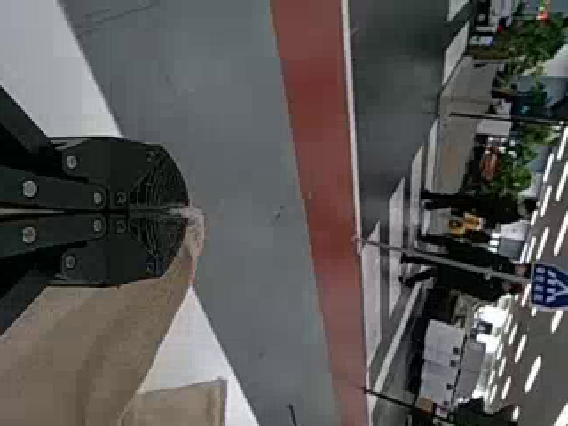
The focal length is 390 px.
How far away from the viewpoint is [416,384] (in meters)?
8.96

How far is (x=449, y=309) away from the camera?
868.3 centimetres

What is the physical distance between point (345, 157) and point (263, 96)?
1.26 m

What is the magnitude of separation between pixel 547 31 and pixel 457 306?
6.45 m

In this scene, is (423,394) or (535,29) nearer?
(535,29)

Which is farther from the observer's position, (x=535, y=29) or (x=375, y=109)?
(x=535, y=29)

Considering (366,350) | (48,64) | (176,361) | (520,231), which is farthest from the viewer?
(520,231)

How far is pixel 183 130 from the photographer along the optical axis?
5.269ft

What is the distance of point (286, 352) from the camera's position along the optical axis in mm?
2872

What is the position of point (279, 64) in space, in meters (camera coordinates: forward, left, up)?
(2.090, 0.020, 0.805)

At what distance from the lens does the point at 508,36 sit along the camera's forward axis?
7499mm

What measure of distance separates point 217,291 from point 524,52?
26.807ft

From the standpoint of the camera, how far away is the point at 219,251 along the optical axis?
1964 millimetres

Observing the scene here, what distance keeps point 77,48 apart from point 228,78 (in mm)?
1461

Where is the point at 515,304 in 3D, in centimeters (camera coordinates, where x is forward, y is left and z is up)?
(908.7, -577.3, -228.6)

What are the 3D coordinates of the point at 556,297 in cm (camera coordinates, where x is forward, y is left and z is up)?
(266.7, -201.6, -62.6)

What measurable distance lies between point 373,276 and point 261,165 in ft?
9.40

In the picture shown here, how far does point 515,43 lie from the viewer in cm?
733.7

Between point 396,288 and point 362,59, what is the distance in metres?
3.76

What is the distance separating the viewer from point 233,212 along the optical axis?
199.6 centimetres

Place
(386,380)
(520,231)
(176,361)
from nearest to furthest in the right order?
(176,361) → (386,380) → (520,231)

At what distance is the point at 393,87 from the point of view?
12.629 ft

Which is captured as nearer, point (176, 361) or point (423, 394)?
point (176, 361)
